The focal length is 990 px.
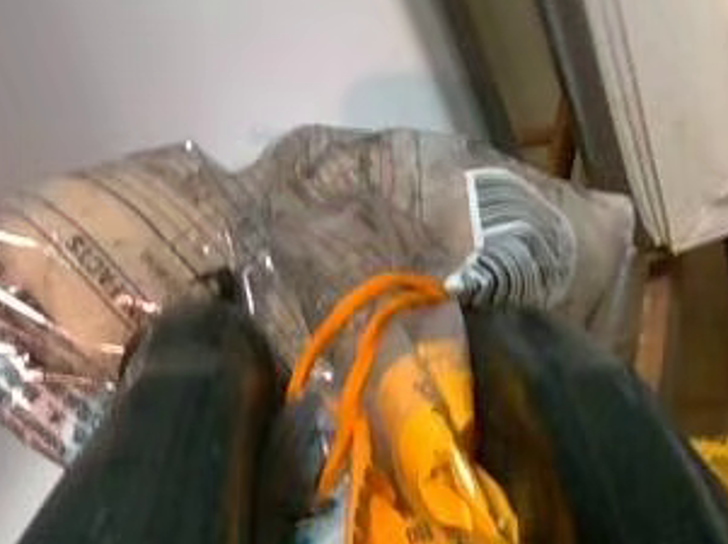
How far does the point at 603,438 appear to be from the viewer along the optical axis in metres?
0.077

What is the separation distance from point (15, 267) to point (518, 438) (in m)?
0.053

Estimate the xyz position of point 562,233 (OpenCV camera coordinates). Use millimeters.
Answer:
(24, -5, 123)

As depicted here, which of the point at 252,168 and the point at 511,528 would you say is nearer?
the point at 511,528

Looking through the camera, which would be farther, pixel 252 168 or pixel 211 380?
pixel 252 168

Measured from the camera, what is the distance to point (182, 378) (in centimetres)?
8.0

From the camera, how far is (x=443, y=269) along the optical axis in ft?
0.359

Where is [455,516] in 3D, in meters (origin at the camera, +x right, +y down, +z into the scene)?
(0.007, 0.020, 0.081)

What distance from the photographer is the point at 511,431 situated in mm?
85

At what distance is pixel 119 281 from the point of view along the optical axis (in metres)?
0.103

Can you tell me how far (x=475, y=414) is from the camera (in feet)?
0.299

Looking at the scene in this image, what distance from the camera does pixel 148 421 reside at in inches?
2.95

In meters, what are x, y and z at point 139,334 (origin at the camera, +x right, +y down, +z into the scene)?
(-0.022, 0.006, 0.097)

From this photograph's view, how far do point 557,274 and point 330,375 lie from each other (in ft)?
0.122

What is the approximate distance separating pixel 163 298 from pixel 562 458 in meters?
0.047

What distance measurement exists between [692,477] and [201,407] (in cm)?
3.7

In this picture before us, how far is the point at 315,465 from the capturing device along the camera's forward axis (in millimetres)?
88

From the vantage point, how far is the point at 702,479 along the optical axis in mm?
75

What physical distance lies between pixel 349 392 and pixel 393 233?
2.7 centimetres

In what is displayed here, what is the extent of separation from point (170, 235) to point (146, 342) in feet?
0.077
